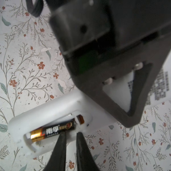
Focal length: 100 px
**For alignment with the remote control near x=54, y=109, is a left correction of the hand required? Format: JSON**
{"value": true}

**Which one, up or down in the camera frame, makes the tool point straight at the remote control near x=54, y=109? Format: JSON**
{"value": "up"}

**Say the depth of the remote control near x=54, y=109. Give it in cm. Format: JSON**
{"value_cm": 9.0}

